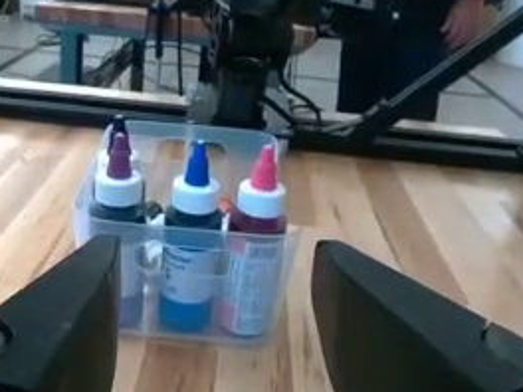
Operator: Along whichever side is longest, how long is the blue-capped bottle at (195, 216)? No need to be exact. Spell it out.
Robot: Four inches
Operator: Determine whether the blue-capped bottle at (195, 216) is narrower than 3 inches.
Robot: Yep
